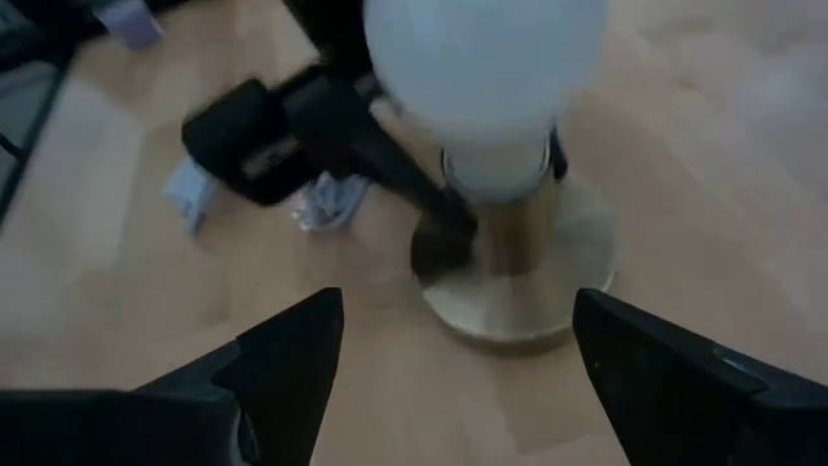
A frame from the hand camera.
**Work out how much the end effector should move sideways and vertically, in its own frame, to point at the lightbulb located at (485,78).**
right: 0.6 cm, up: 5.6 cm

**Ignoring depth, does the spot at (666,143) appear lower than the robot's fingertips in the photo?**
no

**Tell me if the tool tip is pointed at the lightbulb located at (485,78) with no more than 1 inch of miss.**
no

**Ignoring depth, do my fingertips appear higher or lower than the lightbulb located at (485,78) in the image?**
lower

